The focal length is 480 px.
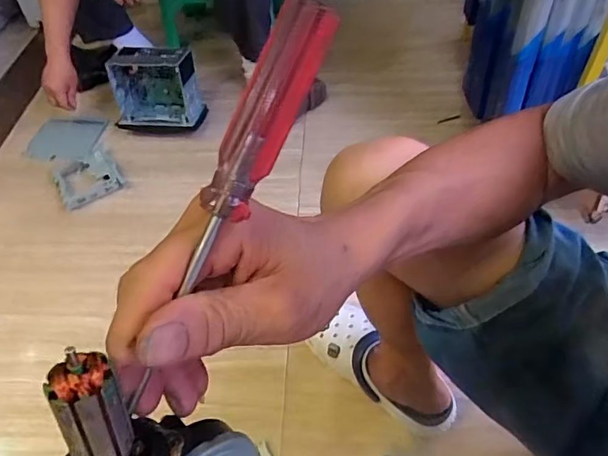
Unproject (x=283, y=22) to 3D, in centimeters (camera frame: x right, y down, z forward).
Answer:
(-0.7, -7.2, 16.7)

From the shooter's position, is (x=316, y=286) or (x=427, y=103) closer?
(x=316, y=286)

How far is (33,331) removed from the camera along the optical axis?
874mm

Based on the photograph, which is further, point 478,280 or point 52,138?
point 52,138

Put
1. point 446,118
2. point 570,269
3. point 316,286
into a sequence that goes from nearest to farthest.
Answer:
point 316,286
point 570,269
point 446,118

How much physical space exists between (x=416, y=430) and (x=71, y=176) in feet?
2.965

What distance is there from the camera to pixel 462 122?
45.73 inches

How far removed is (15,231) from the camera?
101.8cm

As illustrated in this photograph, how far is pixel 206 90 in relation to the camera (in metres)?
1.243

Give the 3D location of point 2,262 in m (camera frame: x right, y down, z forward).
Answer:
(-0.613, 0.070, 0.977)

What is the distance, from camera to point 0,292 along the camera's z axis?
92.9 cm

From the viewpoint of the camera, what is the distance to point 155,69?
3.722 feet

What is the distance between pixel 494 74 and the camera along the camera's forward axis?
87.3 cm

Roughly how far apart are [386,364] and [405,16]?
1.235 m

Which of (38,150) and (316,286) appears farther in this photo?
(38,150)

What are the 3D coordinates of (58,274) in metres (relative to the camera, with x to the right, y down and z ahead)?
(-0.487, 0.091, 0.954)

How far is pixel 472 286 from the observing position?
419 mm

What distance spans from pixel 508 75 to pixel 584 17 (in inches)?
5.47

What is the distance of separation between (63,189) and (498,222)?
0.995 metres

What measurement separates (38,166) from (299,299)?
3.679ft

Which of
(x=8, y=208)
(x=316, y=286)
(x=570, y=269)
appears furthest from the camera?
(x=8, y=208)

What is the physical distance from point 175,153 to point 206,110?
15.4 cm

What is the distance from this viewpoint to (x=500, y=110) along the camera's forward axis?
880mm
